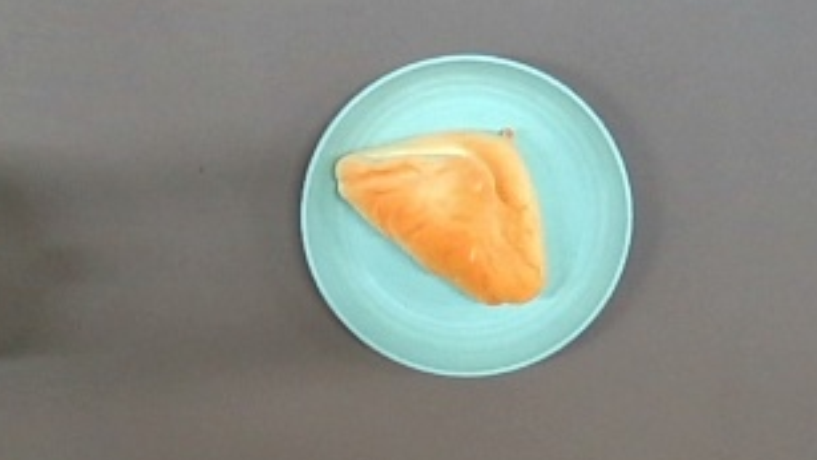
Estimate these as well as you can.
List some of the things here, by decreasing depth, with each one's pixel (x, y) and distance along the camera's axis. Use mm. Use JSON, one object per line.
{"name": "light green plate", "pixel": [405, 315], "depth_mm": 647}
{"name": "triangular bread pastry", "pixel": [464, 206], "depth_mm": 600}

